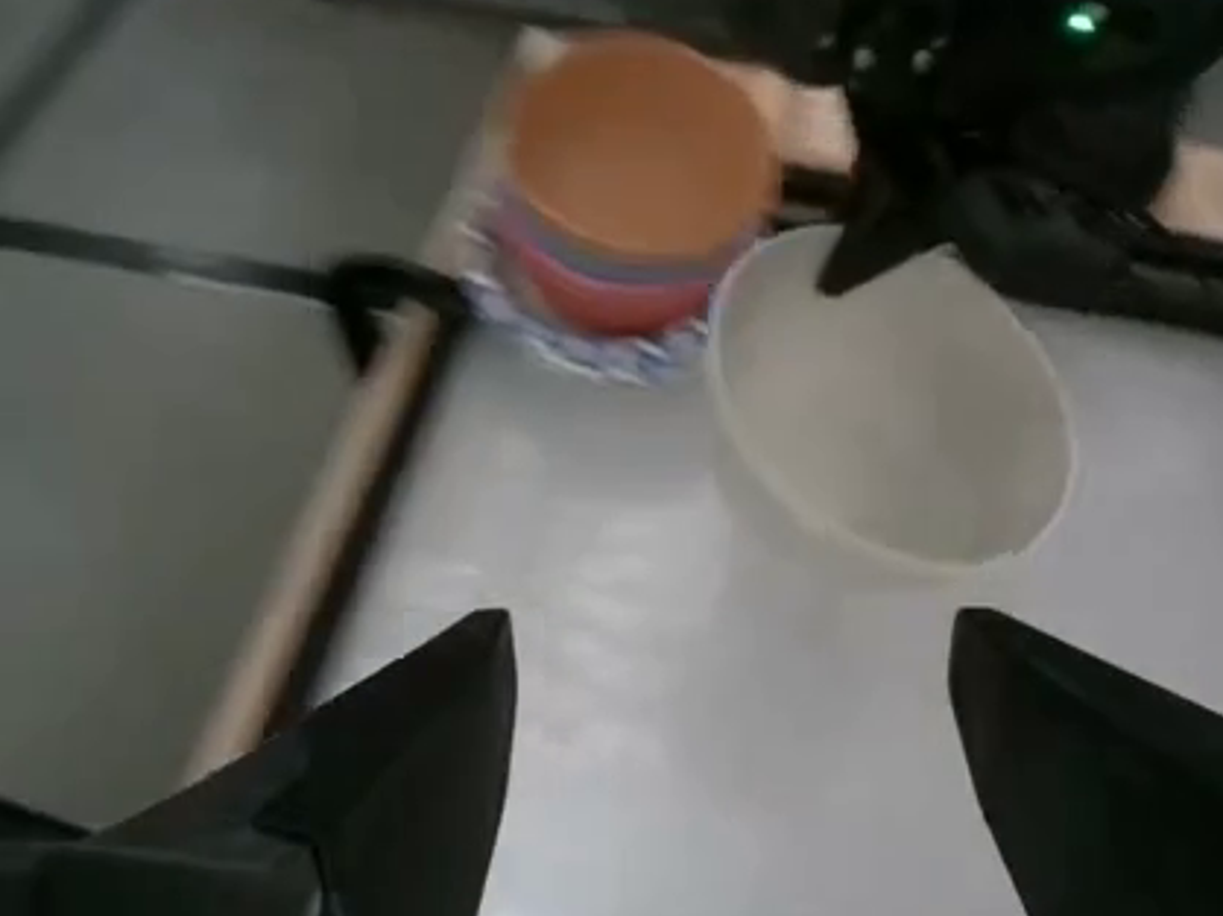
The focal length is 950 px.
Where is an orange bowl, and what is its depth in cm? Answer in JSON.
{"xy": [642, 147], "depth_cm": 50.5}
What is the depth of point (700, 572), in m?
0.534
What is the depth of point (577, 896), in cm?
44.4
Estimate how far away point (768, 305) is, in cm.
39.2
